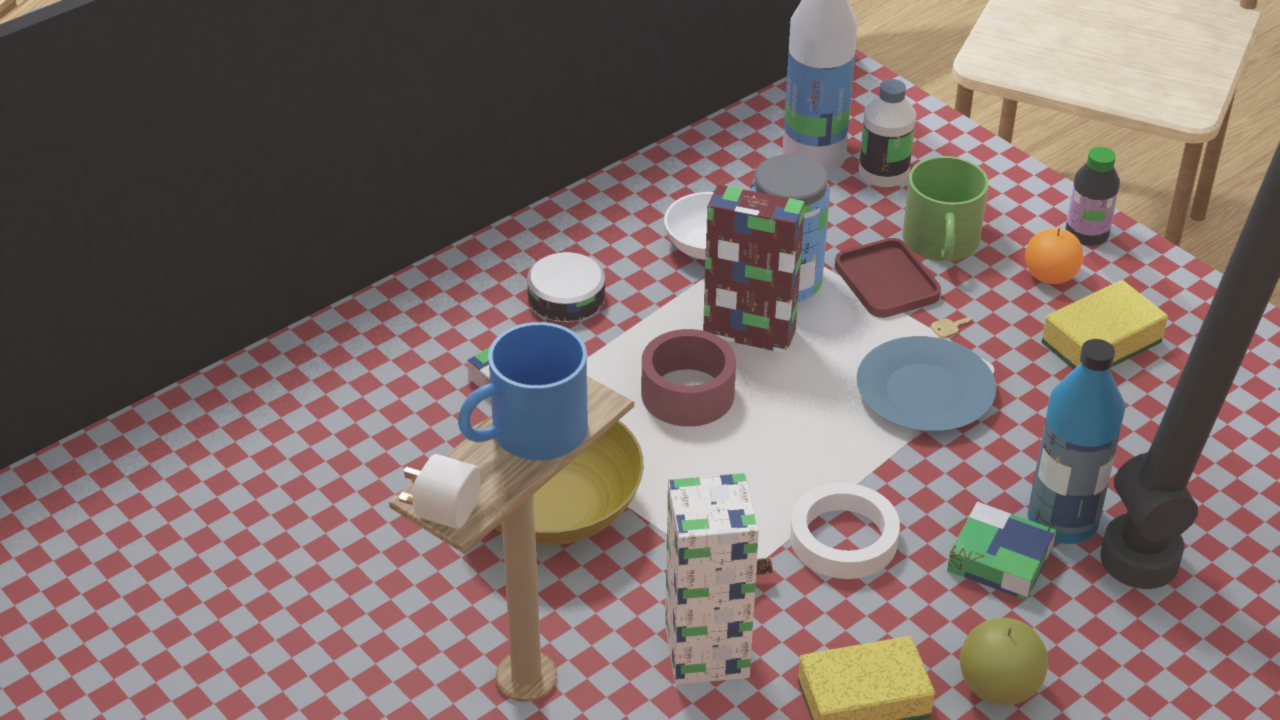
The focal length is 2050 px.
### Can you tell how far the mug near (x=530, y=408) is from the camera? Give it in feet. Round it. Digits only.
5

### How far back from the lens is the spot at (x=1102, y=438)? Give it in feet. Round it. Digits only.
6

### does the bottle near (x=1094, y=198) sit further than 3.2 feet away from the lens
Yes

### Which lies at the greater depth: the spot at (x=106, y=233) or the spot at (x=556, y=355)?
spot at (x=106, y=233)

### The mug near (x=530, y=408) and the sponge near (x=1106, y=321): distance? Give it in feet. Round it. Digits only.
3

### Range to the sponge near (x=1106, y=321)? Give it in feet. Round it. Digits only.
7

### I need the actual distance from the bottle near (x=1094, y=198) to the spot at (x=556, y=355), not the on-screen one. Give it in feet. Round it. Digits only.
3

